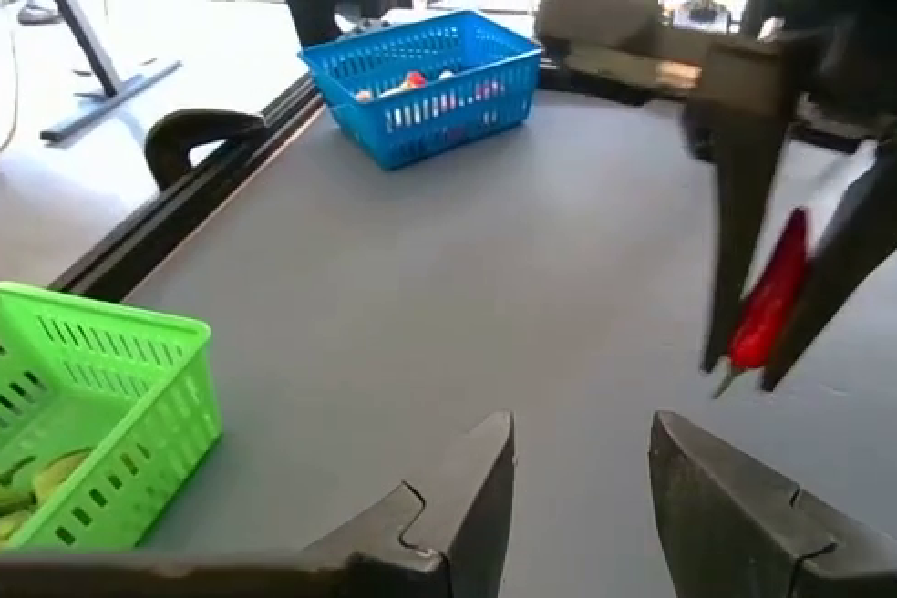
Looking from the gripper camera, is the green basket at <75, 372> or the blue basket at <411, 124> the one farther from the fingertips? the blue basket
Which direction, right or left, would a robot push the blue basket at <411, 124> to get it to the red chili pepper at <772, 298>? right
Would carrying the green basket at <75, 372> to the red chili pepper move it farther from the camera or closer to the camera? closer
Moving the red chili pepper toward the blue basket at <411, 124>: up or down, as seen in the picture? up
